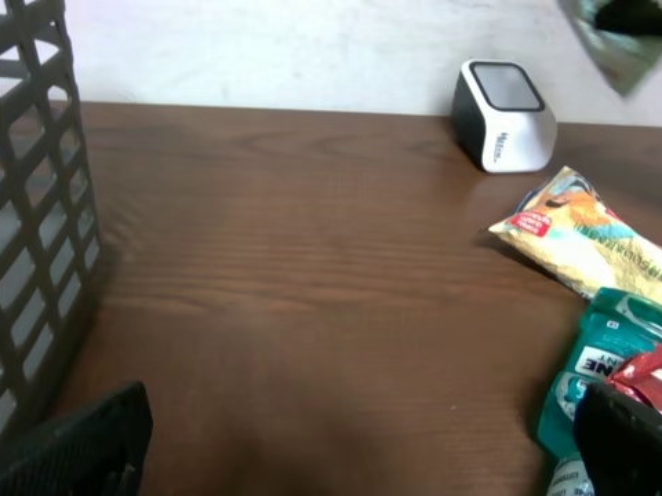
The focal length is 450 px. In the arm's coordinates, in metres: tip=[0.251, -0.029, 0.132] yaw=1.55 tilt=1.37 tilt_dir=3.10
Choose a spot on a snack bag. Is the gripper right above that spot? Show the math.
Snack bag: pixel (564, 228)
Where the gripper would land: below the picture
Error right in the picture ≈ 0.166 m
Error up in the picture ≈ 0.225 m
Picture right, in the arm's axes = (cos(yaw), sin(yaw)) = (cos(1.55), sin(1.55)) = (0.021, 1.000)
Picture up, in the arm's axes = (-sin(yaw), cos(yaw)) = (-1.000, 0.021)
Move = error right * picture right + error up * picture up = 0.166 * (0.021, 1.000) + 0.225 * (-1.000, 0.021) = (-0.222, 0.171) m
Target = tip + move = (0.251, -0.029) + (-0.222, 0.171) = (0.029, 0.142) m
Length of the move = sqrt((-0.222)^2 + 0.171^2) = 0.280 m
Lined up (within 0.02 m)? 0.280 >= 0.02, so no
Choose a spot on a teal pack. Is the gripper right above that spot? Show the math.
Teal pack: pixel (628, 323)
Where the gripper would land: below the picture
Error right in the picture ≈ 0.181 m
Error up in the picture ≈ 0.140 m
Picture right, in the arm's axes = (cos(yaw), sin(yaw)) = (cos(1.55), sin(1.55)) = (0.021, 1.000)
Picture up, in the arm's axes = (-sin(yaw), cos(yaw)) = (-1.000, 0.021)
Move = error right * picture right + error up * picture up = 0.181 * (0.021, 1.000) + 0.140 * (-1.000, 0.021) = (-0.136, 0.184) m
Target = tip + move = (0.251, -0.029) + (-0.136, 0.184) = (0.115, 0.155) m
Length of the move = sqrt((-0.136)^2 + 0.184^2) = 0.229 m
Lined up (within 0.02 m)? 0.229 >= 0.02, so no
